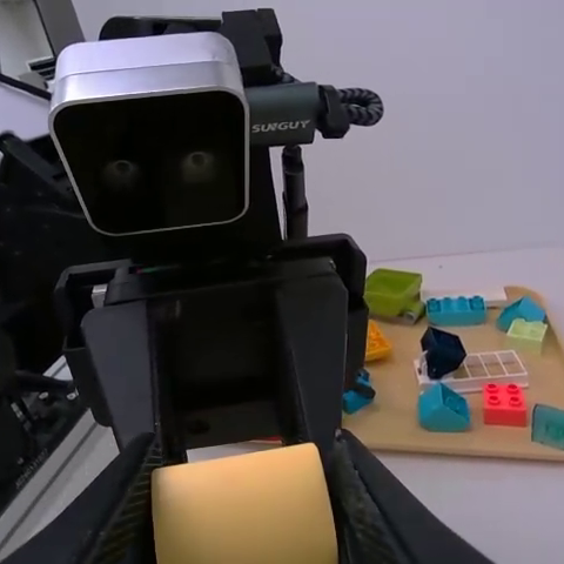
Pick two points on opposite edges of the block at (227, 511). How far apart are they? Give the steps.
Real size ≈ 3.1 cm
Edges: (153, 518), (329, 502)
Apparent size = √((329 − 153)² + (518 − 502)²) = 177 px
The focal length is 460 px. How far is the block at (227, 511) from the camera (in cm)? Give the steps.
Distance from the camera = focal length × real size / apparent size = 460 × 3.1 / 177 = 8.1 cm
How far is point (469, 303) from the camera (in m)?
0.537
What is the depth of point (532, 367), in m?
0.444
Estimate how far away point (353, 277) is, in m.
0.153
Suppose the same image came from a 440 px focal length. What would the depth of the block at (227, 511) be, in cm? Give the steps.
Distance from the camera = focal length × real size / apparent size = 440 × 3.1 / 177 = 7.7 cm
